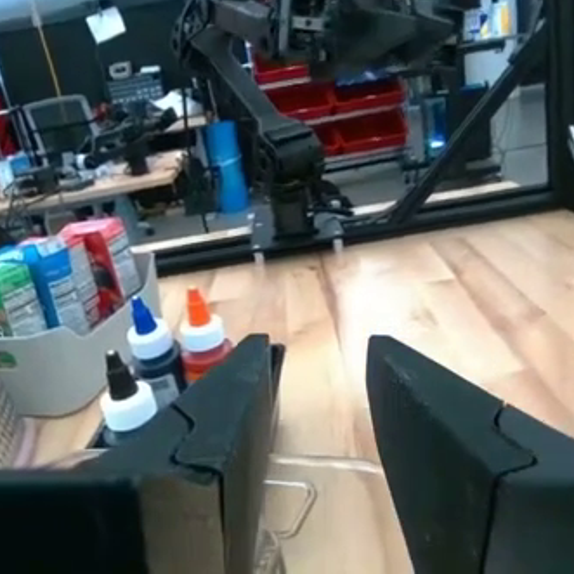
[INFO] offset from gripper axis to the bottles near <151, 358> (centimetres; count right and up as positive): -8.9, -12.7
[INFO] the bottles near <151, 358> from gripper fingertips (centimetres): 27.8
